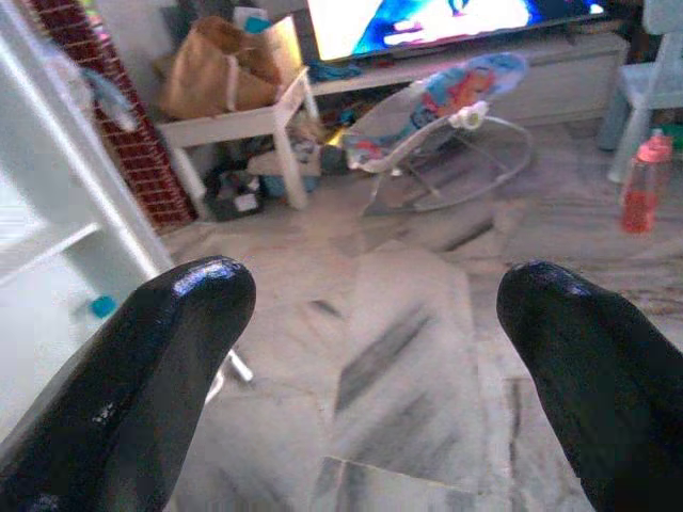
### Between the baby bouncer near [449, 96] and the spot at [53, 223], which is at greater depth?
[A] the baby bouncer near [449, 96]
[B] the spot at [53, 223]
[A] the baby bouncer near [449, 96]

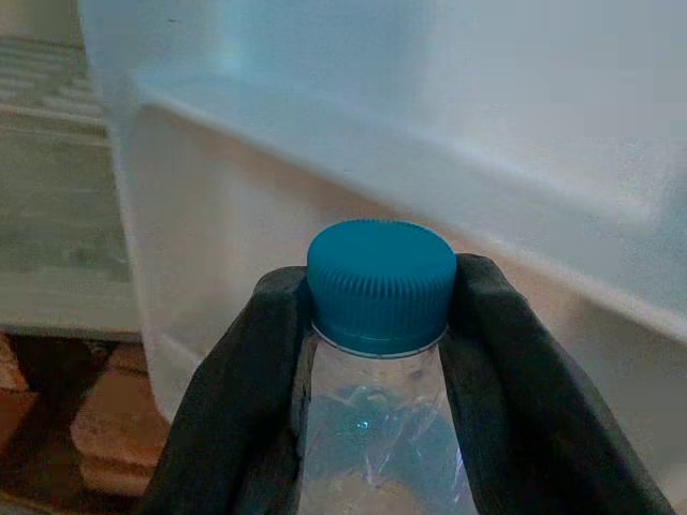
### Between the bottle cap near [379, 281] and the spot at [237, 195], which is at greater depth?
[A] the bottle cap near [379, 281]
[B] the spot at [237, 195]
[B] the spot at [237, 195]

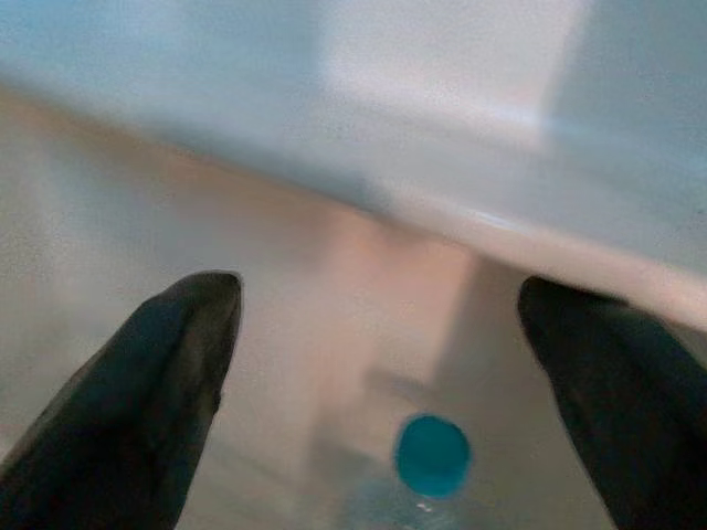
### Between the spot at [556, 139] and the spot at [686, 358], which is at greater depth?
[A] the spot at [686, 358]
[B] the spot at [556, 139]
[B] the spot at [556, 139]

